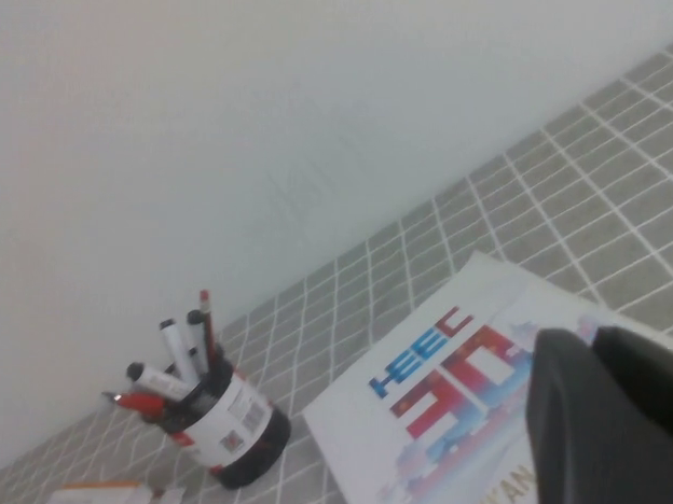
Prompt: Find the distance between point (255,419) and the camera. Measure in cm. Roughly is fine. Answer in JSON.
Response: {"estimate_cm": 55}

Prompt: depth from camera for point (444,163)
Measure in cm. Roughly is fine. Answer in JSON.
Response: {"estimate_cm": 79}

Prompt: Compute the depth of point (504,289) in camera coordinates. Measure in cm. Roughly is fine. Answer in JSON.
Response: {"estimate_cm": 51}

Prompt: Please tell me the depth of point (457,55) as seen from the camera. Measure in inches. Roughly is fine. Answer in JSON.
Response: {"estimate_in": 29}

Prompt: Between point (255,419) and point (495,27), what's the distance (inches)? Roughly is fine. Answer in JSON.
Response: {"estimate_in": 19}

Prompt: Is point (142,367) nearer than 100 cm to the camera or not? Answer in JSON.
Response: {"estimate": true}

